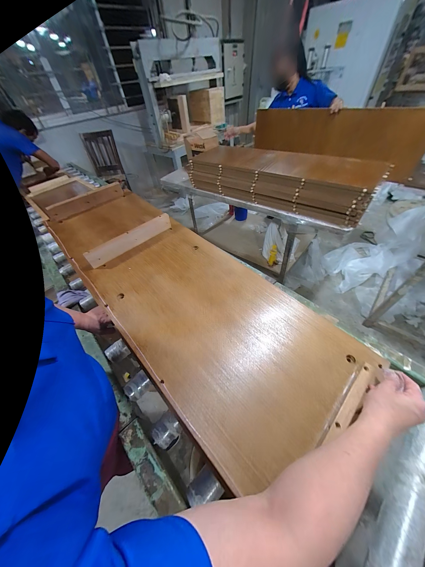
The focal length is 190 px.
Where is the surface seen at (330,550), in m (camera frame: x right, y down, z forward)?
(0.116, 0.261, 0.182)

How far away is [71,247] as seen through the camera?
0.668m

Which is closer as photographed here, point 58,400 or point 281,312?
point 58,400

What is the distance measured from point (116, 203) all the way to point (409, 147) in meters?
1.726

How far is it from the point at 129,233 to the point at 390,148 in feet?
5.694

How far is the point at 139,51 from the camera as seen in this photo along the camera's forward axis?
1448 millimetres

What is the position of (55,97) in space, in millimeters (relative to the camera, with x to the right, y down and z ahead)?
(-1411, -1671, 1675)

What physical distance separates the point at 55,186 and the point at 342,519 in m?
2.138

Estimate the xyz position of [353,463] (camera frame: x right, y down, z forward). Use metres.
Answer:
(0.184, 0.234, 0.242)

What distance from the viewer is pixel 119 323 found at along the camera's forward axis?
48.7cm

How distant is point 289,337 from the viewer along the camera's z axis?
45.9 centimetres

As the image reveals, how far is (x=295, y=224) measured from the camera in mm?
1144

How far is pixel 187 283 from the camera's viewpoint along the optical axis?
563 mm

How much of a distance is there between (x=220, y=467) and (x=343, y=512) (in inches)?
7.48

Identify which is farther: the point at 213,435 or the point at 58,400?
the point at 213,435

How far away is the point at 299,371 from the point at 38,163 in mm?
2462

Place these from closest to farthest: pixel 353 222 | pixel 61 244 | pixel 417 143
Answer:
pixel 61 244
pixel 353 222
pixel 417 143

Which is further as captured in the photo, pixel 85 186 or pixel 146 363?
pixel 85 186

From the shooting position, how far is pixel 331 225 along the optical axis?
0.983m

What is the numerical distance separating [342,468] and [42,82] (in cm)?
290.3

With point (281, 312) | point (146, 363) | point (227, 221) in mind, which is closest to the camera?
point (146, 363)

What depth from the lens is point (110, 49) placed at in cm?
162.0

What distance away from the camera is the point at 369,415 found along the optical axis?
0.988ft
